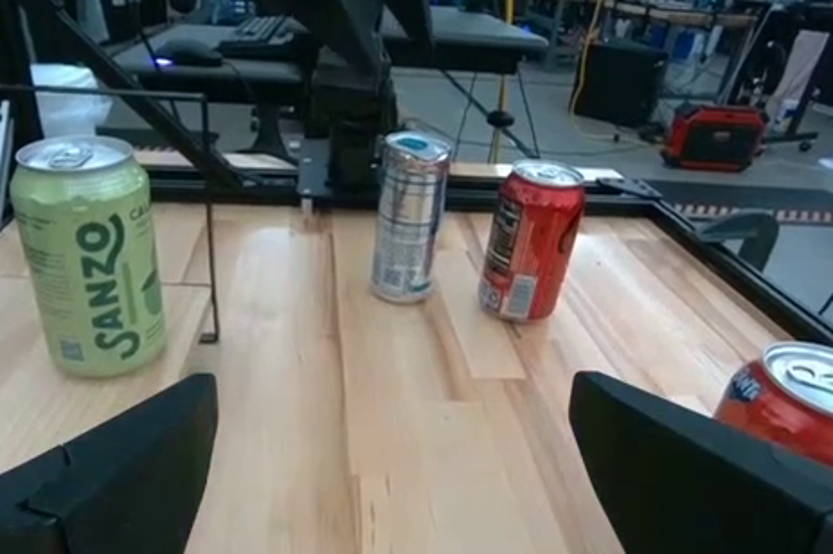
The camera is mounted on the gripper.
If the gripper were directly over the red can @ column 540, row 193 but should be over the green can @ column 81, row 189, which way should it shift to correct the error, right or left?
Left
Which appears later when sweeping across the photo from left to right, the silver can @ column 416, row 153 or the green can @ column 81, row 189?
The silver can
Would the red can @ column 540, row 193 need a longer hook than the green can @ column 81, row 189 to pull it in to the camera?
Yes
